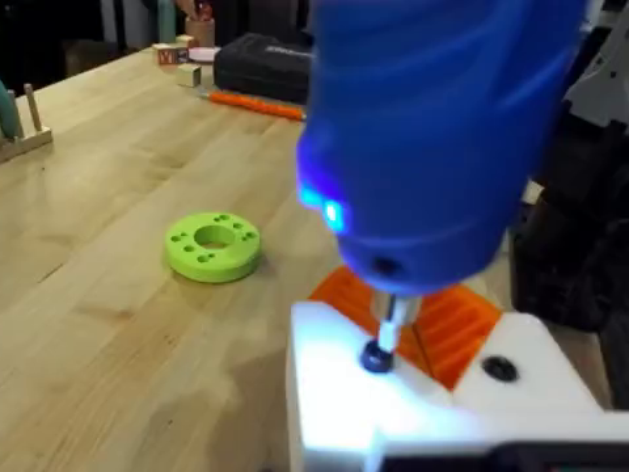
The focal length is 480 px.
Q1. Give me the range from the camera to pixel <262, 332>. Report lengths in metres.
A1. 0.375m

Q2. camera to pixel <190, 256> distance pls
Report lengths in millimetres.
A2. 406mm

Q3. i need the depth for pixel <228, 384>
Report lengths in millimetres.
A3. 329mm

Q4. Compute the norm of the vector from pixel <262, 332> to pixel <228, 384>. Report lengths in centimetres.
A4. 5.6cm

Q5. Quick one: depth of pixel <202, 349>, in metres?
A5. 0.352m

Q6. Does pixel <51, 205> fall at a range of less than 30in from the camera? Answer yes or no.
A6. yes

